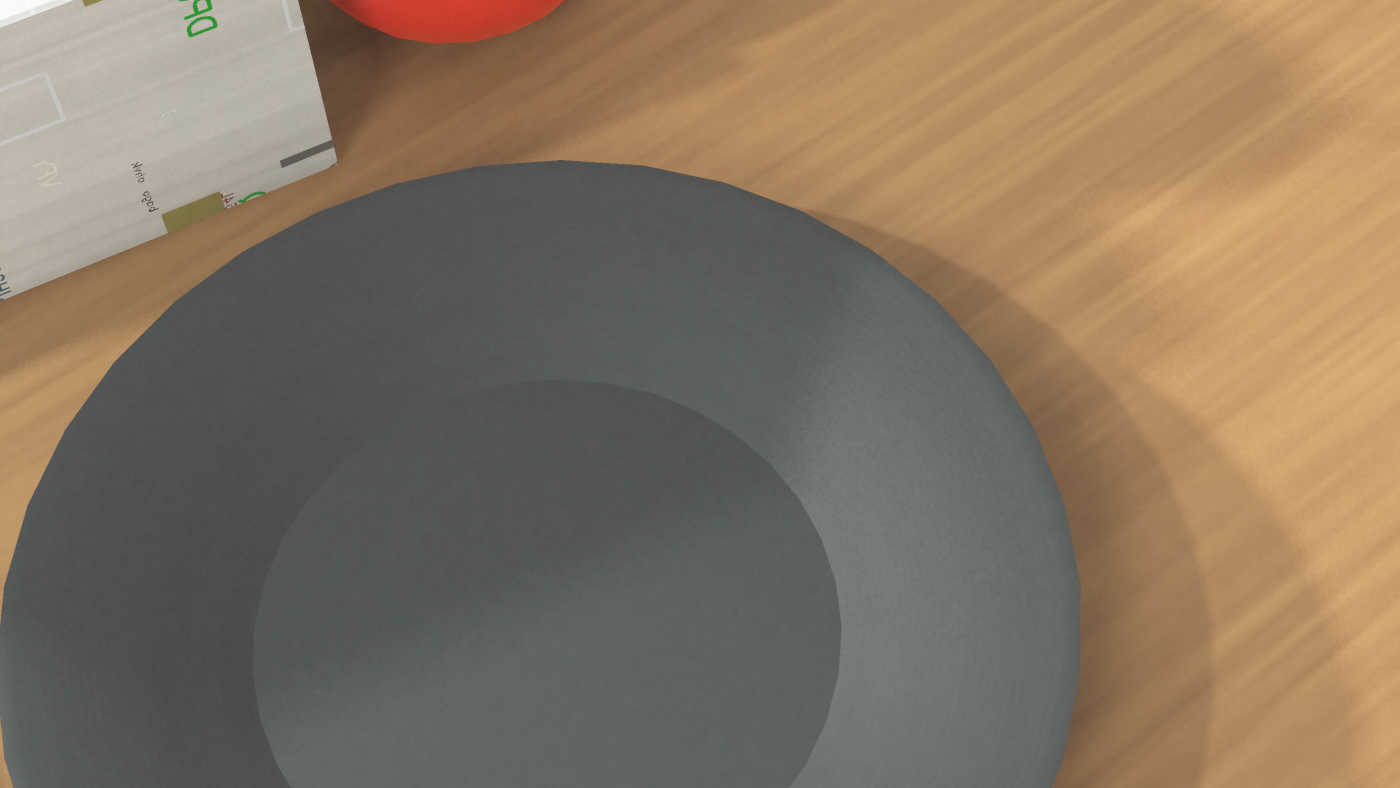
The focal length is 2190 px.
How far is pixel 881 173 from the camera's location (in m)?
0.42

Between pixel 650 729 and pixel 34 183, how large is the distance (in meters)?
0.15

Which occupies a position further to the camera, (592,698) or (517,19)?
(517,19)

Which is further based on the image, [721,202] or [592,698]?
[721,202]

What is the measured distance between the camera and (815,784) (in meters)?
0.35

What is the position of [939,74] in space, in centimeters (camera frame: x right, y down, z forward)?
(4.8, -6.4, 43.6)

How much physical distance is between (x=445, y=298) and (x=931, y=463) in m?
0.09

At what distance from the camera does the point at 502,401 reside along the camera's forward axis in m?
0.39

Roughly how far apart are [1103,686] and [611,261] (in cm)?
11.5

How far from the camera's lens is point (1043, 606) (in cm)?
35.3

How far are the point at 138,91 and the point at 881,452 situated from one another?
145 millimetres

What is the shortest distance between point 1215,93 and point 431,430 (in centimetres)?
17.0

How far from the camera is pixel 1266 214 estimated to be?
41.7 centimetres

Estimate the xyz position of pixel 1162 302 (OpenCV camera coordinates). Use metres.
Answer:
(0.086, -0.017, 0.407)

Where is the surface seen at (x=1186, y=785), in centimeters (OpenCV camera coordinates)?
(7.9, 6.4, 35.6)

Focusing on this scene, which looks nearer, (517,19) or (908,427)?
(908,427)

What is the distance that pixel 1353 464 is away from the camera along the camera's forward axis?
1.272 ft

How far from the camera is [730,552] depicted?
0.38 m

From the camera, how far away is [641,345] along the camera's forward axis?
39.4 centimetres

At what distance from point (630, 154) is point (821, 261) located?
5.5 cm

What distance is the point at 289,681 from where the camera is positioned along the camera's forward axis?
0.36 meters
